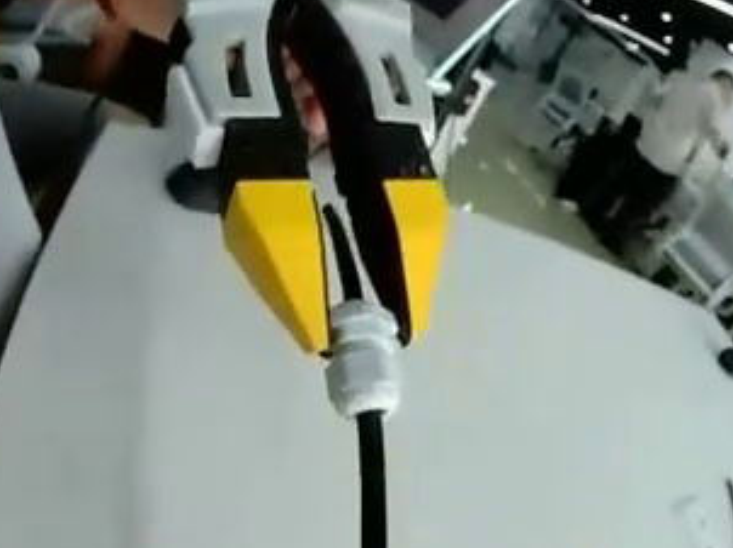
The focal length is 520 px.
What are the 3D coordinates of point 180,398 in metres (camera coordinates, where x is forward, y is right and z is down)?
(0.284, -0.111, 0.072)

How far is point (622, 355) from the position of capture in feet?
1.904

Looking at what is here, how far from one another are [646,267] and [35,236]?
11.402 ft

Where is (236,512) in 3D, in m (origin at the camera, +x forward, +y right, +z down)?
(0.242, -0.069, 0.124)

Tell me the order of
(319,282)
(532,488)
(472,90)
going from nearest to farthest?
(319,282) → (532,488) → (472,90)

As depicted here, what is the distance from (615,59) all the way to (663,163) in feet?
5.449

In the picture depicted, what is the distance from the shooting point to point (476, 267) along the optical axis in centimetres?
57.3

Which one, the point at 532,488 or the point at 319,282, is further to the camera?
the point at 532,488

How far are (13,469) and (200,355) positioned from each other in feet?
0.465

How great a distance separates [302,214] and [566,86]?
4787 mm

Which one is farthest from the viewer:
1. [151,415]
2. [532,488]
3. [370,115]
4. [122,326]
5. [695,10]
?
[695,10]

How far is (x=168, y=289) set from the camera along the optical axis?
0.348 metres

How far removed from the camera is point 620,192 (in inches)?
127.67

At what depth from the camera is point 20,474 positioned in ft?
0.661

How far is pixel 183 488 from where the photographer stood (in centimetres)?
24.0

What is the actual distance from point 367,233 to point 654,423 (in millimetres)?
502

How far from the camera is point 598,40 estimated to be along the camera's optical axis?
4179 mm

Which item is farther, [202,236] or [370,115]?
[202,236]

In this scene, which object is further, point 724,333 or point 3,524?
point 724,333

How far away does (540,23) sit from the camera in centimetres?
454.0

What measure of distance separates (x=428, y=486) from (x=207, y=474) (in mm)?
143

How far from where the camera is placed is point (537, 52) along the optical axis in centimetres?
461.2

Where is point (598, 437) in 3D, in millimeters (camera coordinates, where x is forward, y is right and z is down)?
(429, 220, 147)
